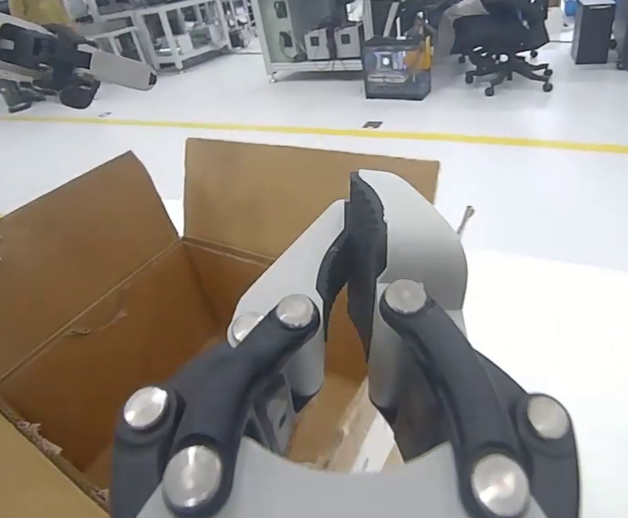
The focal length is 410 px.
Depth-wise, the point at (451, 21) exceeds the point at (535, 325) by 2.47 m.
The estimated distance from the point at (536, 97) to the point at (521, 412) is 2.98 m.
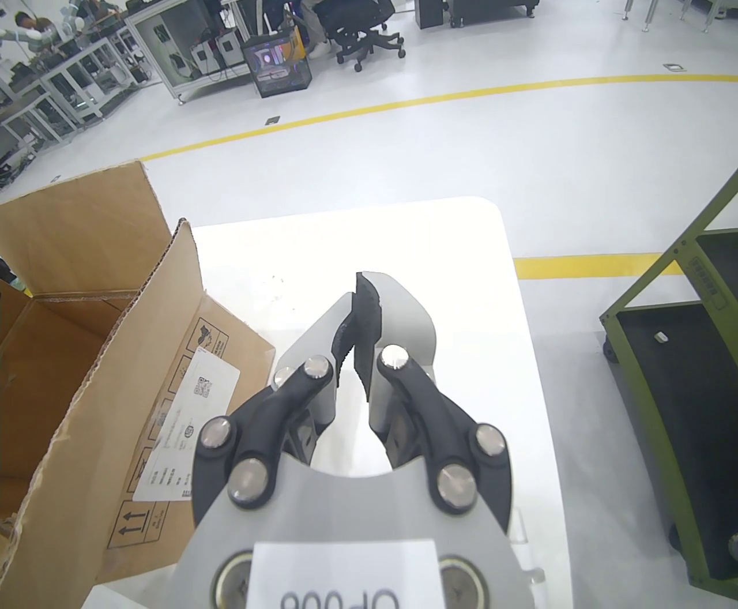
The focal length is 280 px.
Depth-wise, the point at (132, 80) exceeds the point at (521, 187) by 2.56 m.
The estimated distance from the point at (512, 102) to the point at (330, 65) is 1.70 m.
